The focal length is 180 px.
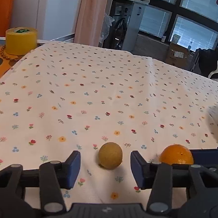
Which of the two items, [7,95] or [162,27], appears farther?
[162,27]

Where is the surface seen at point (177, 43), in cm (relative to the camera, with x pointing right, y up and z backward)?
(107.6, 102.8, -253.6)

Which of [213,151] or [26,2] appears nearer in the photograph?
[213,151]

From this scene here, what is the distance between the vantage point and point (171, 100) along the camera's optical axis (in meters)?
0.340

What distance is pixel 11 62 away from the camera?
12.86 inches

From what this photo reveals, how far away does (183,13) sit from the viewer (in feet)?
7.439

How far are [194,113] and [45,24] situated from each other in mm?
810

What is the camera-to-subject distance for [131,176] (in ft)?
0.594

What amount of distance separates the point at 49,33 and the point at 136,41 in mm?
2090

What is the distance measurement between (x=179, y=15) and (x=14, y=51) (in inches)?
106.13

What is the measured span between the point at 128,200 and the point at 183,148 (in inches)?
3.08

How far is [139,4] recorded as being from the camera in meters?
2.058

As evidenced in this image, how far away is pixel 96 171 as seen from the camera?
0.177m

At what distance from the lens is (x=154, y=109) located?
296 mm

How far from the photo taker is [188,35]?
2439 millimetres

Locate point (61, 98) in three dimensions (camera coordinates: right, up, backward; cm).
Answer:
(-6.9, 1.5, -25.9)

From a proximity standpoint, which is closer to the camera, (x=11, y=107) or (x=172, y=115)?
(x=11, y=107)
